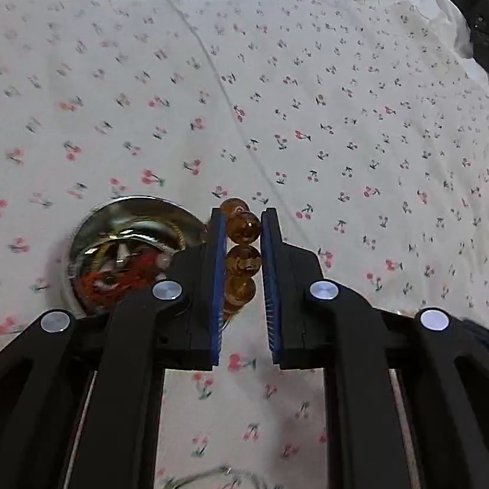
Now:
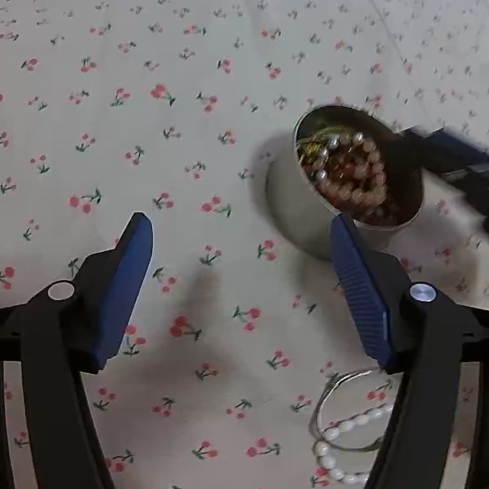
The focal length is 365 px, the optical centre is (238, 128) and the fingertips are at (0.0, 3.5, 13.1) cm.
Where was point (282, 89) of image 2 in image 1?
[81, 173]
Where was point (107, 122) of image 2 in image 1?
out of view
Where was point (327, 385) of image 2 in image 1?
out of view
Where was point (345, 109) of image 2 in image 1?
[138, 199]
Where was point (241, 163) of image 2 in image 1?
[34, 274]
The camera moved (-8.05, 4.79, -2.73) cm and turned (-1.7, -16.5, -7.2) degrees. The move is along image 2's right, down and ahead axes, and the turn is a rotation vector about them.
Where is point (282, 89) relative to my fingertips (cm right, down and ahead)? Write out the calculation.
In image 1: (81, 173)
Lens distortion: too large to triangulate
Depth ≈ 30.1 cm
Right of the camera = (x − centre x) × depth ÷ focal length = (282 − 238) × 30.1 ÷ 365 = 3.6 cm
Down from the camera = (y − centre y) × depth ÷ focal length = (89 − 128) × 30.1 ÷ 365 = -3.2 cm
From the fingertips = (right, down, depth) − fingertips = (3.6, -3.2, 30.1) − (0.0, 3.5, 13.1) = (3.6, -6.7, 17.0) cm
Between the fingers? no
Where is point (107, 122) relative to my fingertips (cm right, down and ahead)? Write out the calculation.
In image 1: out of view, so can't triangulate
Depth ≈ 22.7 cm
Right of the camera ≈ -8.5 cm
Down from the camera ≈ -0.4 cm
From the fingertips = (right, down, depth) − fingertips = (-8.5, -0.4, 22.7) − (0.0, 3.5, 13.1) = (-8.5, -3.9, 9.6) cm
Between the fingers? no
